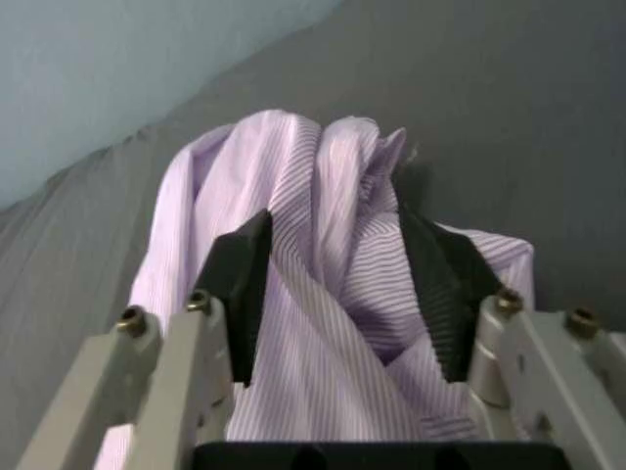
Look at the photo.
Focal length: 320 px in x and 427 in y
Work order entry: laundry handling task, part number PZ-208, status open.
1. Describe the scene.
A crumpled, light purple and white striped piece of fabric, possibly a shirt, lies on a dark grey surface. A gripper with two black-tipped fingers and light grey linkages reaches over it from the bottom of the view. A pale blue-grey area fills the upper left corner.
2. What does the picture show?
A two-fingered gripper is positioned over a crumpled purple and white striped garment or cloth on a grey surface.
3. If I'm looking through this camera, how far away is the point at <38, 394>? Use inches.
~14.1 inches
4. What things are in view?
Striped fabric, gripper, grey surface, pale blue-grey background
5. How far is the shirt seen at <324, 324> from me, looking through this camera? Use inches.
~5.6 inches
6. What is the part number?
The part number is PZ-208.
